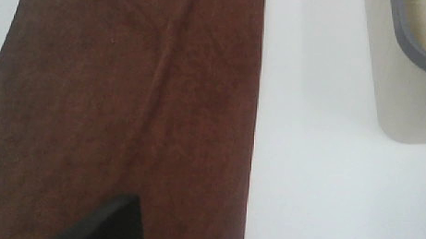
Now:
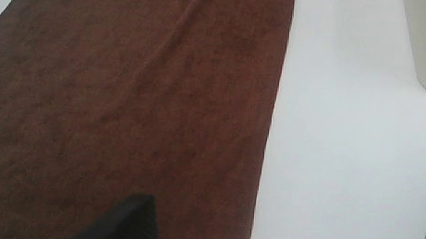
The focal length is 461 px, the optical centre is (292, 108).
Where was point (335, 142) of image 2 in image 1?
[306, 202]
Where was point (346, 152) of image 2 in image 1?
[315, 212]
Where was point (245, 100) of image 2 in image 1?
[224, 164]
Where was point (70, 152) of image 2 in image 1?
hidden
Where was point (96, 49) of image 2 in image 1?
[83, 121]
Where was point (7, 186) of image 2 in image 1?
out of view
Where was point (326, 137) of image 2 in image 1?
[298, 197]
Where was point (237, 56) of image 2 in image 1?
[213, 115]
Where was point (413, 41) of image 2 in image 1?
[374, 85]
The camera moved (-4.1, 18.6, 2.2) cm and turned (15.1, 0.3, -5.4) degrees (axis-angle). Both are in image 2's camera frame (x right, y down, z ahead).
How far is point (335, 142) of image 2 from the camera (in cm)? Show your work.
Same point in image 1: (306, 202)
Lens distortion: small
Corrected for the turn = (306, 202) rotated by (-15.1, -0.3, 5.4) degrees = (289, 340)
Disparity in y = 340 − 142 = 198 px
Pixels from centre = 340 − 108 = 232 px
Depth = (focal length × move down − pixels from centre × move ahead) ÷ disparity = (461 × 18.6 − 232 × 2.2) ÷ 198 = (8574.6 − 510.4) ÷ 198 = 8064.2 ÷ 198 = 40.7 cm
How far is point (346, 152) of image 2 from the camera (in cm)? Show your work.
Same point in image 1: (315, 212)
Lens distortion: small
Corrected for the turn = (315, 212) rotated by (-15.1, -0.3, 5.4) degrees = (298, 353)
Disparity in y = 353 − 152 = 201 px
Pixels from centre = 353 − 108 = 245 px
Depth = (focal length × move down − pixels from centre × move ahead) ÷ disparity = (461 × 18.6 − 245 × 2.2) ÷ 201 = (8574.6 − 539) ÷ 201 = 8035.6 ÷ 201 = 40.0 cm
